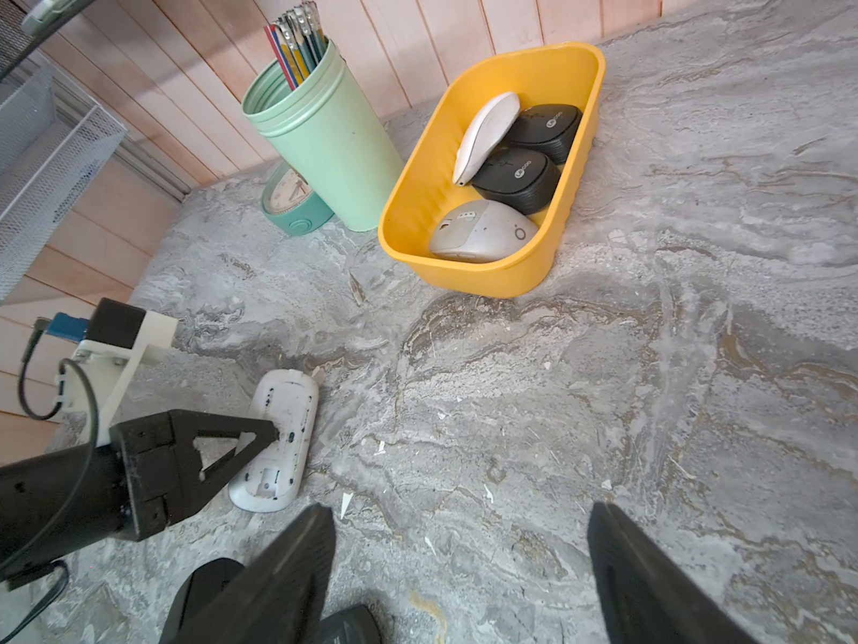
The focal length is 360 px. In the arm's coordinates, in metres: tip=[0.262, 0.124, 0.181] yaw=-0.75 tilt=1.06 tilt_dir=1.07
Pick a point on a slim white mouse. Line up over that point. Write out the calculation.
Slim white mouse: at (493, 119)
Going straight down, the gripper lands at: (571, 540)
Gap right in the picture ≈ -0.019 m
Gap up in the picture ≈ 0.347 m
Picture right, in the arm's axes = (cos(yaw), sin(yaw)) = (cos(-0.75), sin(-0.75)) = (0.732, -0.682)
Picture up, in the arm's axes = (-sin(yaw), cos(yaw)) = (0.682, 0.732)
Move = gap right × picture right + gap up × picture up = -0.019 × (0.732, -0.682) + 0.347 × (0.682, 0.732) = (0.223, 0.267) m
Goal = tip + move = (0.262, 0.124) + (0.223, 0.267) = (0.485, 0.391) m
Length of the move = √(0.223² + 0.267²) = 0.348 m
Lined up before the move (within 0.02 m)? 0.348 ≥ 0.02, so no
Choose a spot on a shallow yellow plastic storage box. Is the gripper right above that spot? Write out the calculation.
Shallow yellow plastic storage box: at (557, 72)
Going straight down, the gripper lands at: (571, 540)
Gap right in the picture ≈ 0.051 m, ignoring height (the point only appears left of the landing spot because of the viewpoint)
Gap up in the picture ≈ 0.377 m
Picture right, in the arm's axes = (cos(yaw), sin(yaw)) = (cos(-0.75), sin(-0.75)) = (0.732, -0.682)
Picture up, in the arm's axes = (-sin(yaw), cos(yaw)) = (0.682, 0.732)
Move = gap right × picture right + gap up × picture up = 0.051 × (0.732, -0.682) + 0.377 × (0.682, 0.732) = (0.294, 0.241) m
Goal = tip + move = (0.262, 0.124) + (0.294, 0.241) = (0.556, 0.365) m
Length of the move = √(0.294² + 0.241²) = 0.380 m
Lined up (within 0.02 m)? 0.380 ≥ 0.02, so no
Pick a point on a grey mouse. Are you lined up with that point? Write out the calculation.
Grey mouse: at (482, 231)
Going straight down, the gripper lands at: (571, 540)
Gap right in the picture ≈ -0.037 m
Gap up in the picture ≈ 0.217 m
Picture right, in the arm's axes = (cos(yaw), sin(yaw)) = (cos(-0.75), sin(-0.75)) = (0.732, -0.682)
Picture up, in the arm's axes = (-sin(yaw), cos(yaw)) = (0.682, 0.732)
Move = gap right × picture right + gap up × picture up = -0.037 × (0.732, -0.682) + 0.217 × (0.682, 0.732) = (0.121, 0.184) m
Goal = tip + move = (0.262, 0.124) + (0.121, 0.184) = (0.383, 0.308) m
Length of the move = √(0.121² + 0.184²) = 0.220 m
Lined up (within 0.02 m)? 0.220 ≥ 0.02, so no
